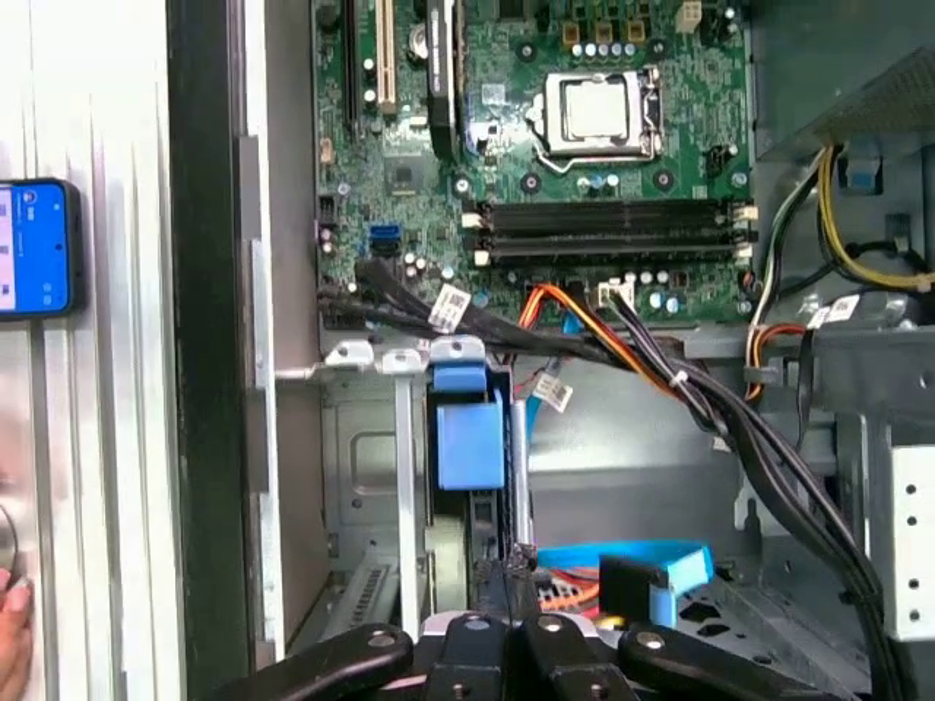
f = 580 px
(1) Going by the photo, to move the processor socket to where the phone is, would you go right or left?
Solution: left
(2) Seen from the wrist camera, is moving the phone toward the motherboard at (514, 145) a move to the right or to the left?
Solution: right
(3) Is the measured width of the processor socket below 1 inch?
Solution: no
